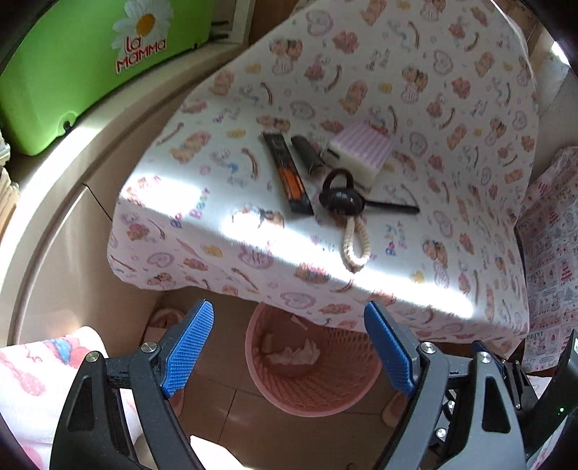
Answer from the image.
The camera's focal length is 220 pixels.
Query: For point (312, 423) and point (332, 128), which is farther from the camera?
Result: Point (312, 423).
Query: Of point (349, 175) and point (320, 323), which lies nearer to the camera?
Result: Point (349, 175).
Query: Answer this for the image: point (235, 408) closer to the camera than point (465, 316)? Yes or no?
Result: No.
Query: What distance is point (457, 313) from the camera at?
Result: 156mm.
Query: How far is point (235, 408) away from point (349, 175)?
Result: 540mm.
